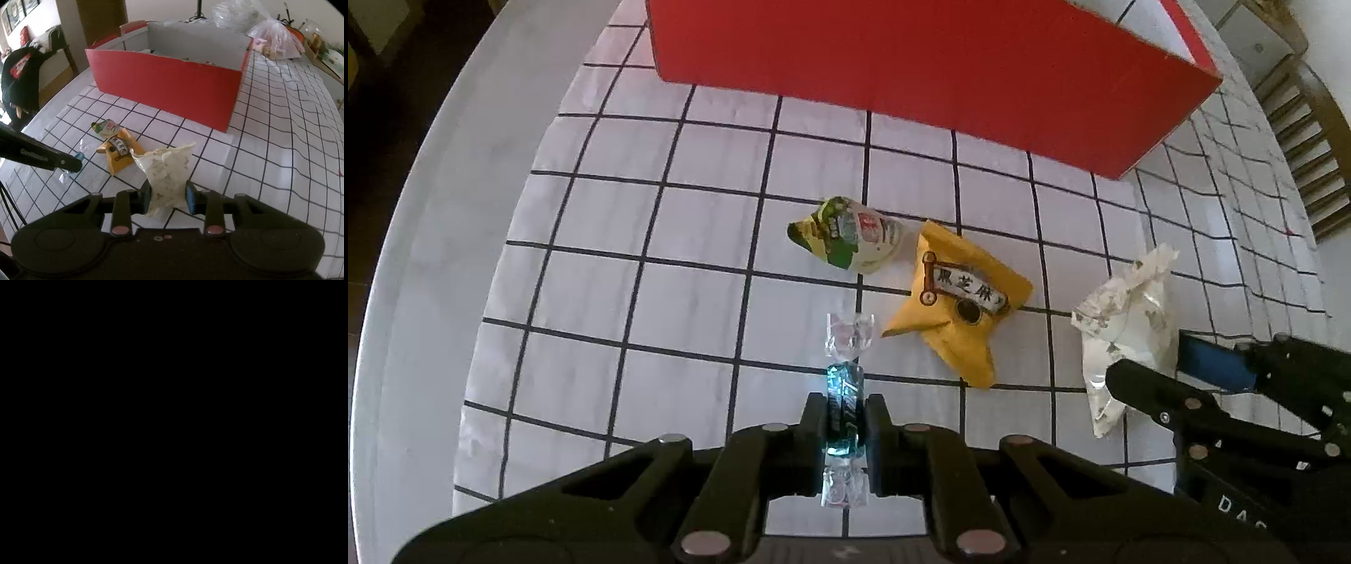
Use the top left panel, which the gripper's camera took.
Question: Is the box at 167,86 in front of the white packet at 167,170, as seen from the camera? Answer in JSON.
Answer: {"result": false}

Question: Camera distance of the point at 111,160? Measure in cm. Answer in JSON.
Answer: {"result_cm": 20.0}

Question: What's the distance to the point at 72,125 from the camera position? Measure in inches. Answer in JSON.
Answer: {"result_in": 10.7}

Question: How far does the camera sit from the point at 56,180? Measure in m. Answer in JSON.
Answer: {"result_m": 0.201}

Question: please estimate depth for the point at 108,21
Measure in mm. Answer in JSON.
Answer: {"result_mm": 1818}

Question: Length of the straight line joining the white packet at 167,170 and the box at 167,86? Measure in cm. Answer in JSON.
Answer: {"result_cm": 13.4}

